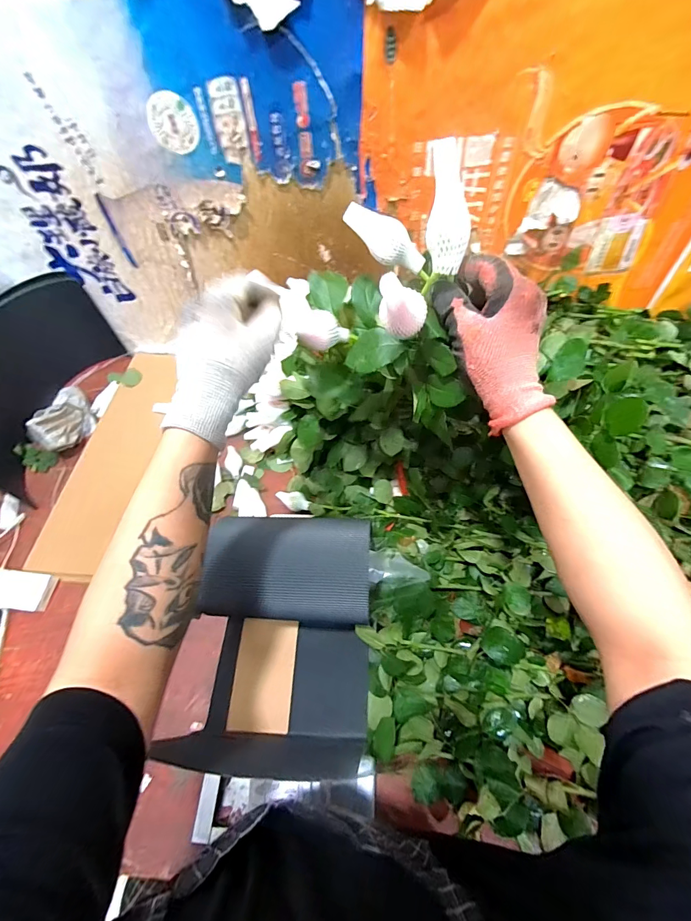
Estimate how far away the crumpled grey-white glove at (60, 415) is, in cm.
79.8
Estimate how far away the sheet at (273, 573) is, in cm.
47.5
